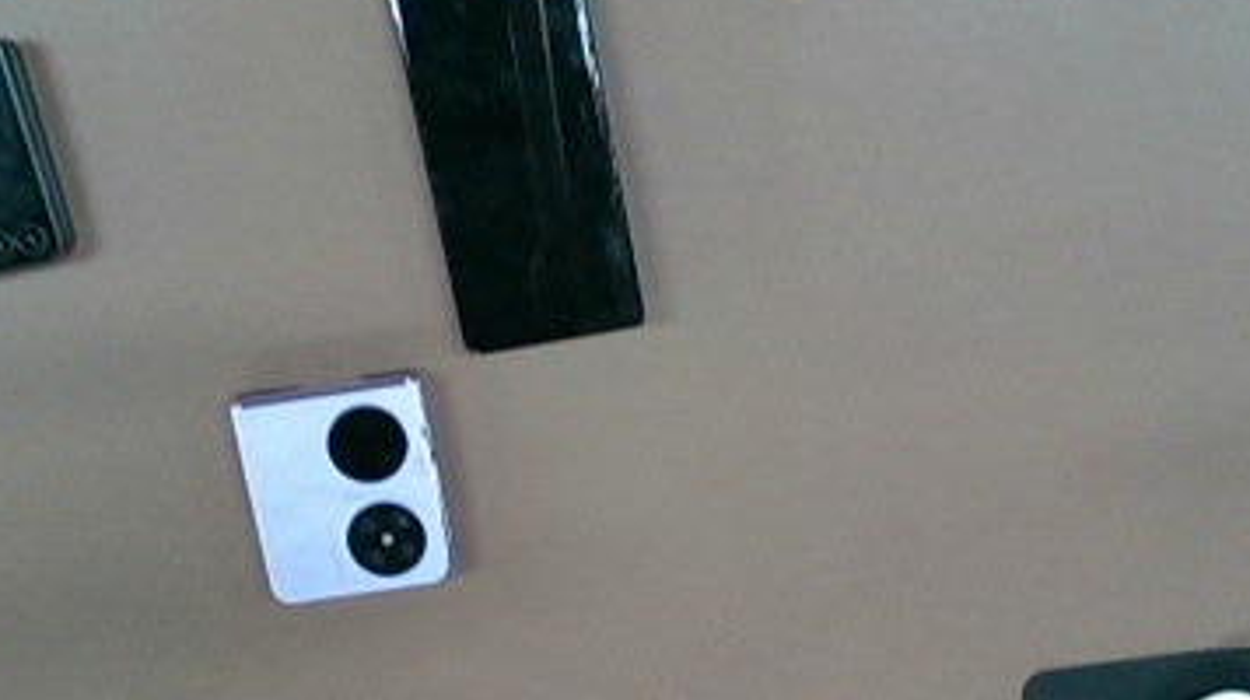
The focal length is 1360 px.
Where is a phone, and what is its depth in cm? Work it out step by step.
Location: (488, 1)
Endpoints: (423, 155), (608, 117)
Size in pixels = √((608 - 423)² + (155 - 117)²) = 189 px
Real size ≈ 7.1 cm
Distance from the camera = focal length × real size / size in pixels = 1360 × 7.1 / 189 = 51.1 cm
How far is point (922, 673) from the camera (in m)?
0.577
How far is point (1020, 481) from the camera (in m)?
0.557
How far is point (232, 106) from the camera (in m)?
0.516
